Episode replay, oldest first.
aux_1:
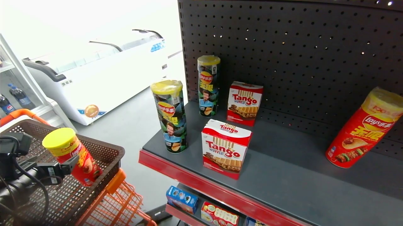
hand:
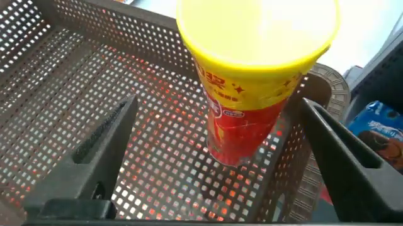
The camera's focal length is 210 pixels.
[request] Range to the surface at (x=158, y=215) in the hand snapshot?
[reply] 24.8cm
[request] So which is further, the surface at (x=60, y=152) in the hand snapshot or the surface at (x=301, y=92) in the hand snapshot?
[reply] the surface at (x=60, y=152) in the hand snapshot
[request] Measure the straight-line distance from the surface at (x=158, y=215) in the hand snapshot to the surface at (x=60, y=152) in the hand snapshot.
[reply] 17.1cm
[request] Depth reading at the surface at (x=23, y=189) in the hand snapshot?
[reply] 27.1cm
